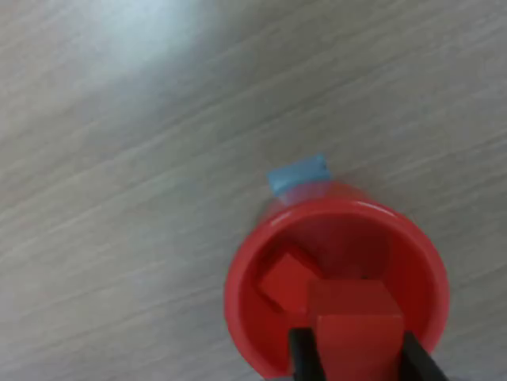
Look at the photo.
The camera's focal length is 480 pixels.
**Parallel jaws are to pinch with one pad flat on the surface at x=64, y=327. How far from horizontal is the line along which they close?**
Approximately 90°.

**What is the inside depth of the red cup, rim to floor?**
Approximately 7 centimeters.

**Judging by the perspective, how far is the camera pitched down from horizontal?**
Approximately 76°.

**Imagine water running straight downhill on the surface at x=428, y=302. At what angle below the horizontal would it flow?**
Approximately 81°.

